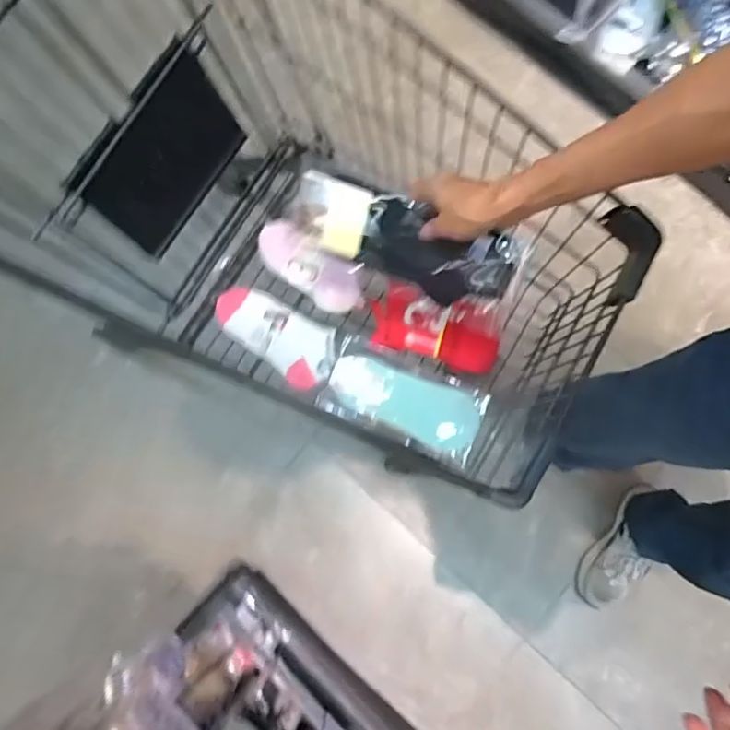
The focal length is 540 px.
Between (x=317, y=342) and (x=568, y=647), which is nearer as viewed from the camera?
(x=317, y=342)

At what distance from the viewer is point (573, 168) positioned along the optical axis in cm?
42.3

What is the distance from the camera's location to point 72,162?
57.3cm

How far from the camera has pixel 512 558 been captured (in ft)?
3.83

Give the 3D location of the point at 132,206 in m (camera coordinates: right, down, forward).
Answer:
(-0.291, -0.198, 0.677)

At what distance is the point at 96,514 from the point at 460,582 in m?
0.83

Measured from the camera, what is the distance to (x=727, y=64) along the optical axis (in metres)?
0.34

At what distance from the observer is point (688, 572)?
0.91 m

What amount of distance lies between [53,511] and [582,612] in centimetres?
118.3

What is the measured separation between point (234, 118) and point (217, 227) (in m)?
0.18

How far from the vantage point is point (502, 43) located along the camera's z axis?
133.6cm

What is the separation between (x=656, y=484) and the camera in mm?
1119

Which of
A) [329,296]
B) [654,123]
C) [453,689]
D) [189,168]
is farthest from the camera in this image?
[453,689]

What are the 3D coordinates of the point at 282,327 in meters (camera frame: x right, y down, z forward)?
(-0.118, -0.054, 0.777)

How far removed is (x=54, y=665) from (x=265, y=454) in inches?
21.98

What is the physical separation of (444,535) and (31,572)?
883 millimetres

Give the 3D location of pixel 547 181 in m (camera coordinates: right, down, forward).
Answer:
(0.148, -0.149, 0.440)

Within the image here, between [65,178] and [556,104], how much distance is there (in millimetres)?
1215

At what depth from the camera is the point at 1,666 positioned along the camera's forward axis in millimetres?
1023

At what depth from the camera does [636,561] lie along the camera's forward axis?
106.3 centimetres

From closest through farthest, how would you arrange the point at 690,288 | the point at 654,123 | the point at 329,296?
1. the point at 654,123
2. the point at 329,296
3. the point at 690,288

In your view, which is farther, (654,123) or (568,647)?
(568,647)

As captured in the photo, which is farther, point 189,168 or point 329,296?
point 329,296
